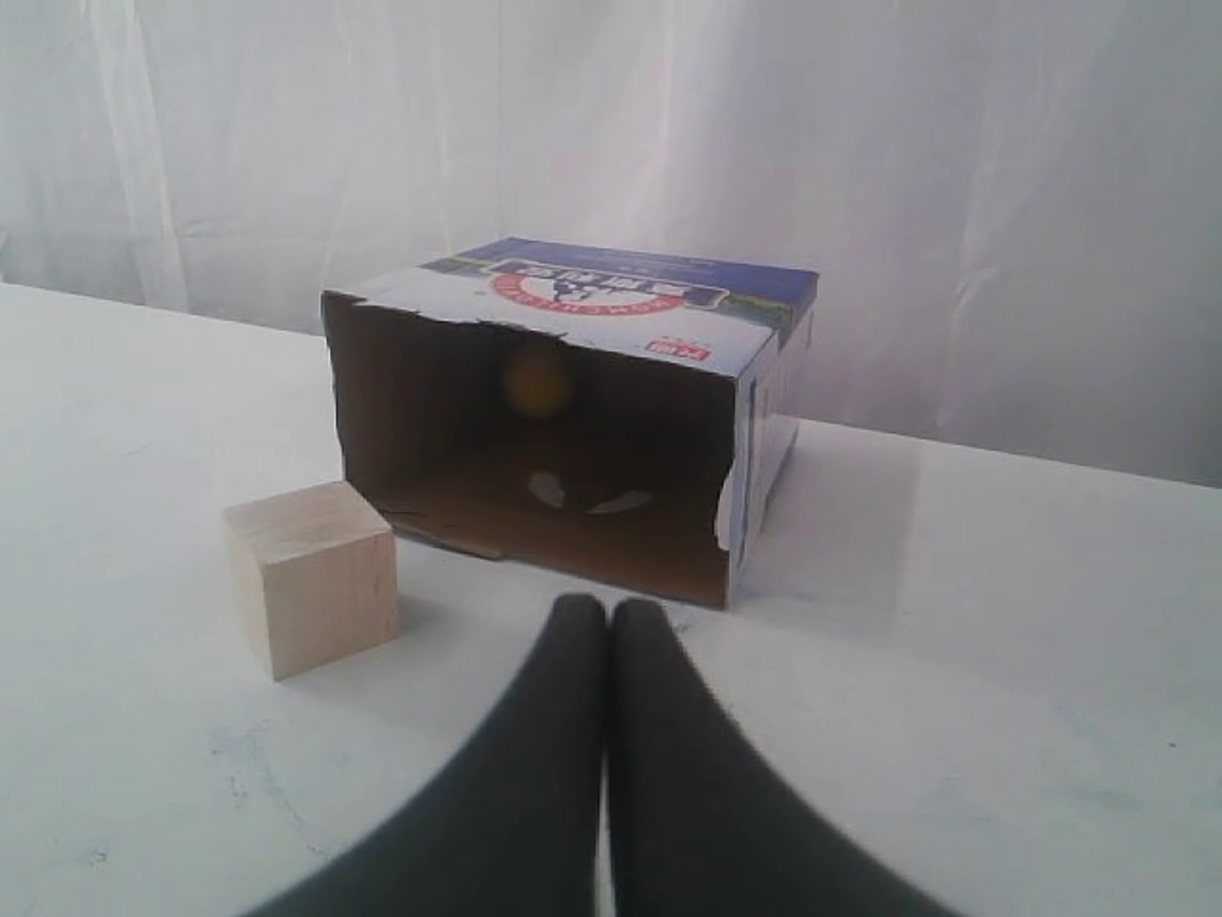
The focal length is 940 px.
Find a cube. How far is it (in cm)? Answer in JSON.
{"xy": [312, 553], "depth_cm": 41.4}
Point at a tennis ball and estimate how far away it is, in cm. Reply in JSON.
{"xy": [537, 381], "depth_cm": 66.6}
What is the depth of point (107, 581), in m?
0.49
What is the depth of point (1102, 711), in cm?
42.5
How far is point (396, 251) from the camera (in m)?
0.92
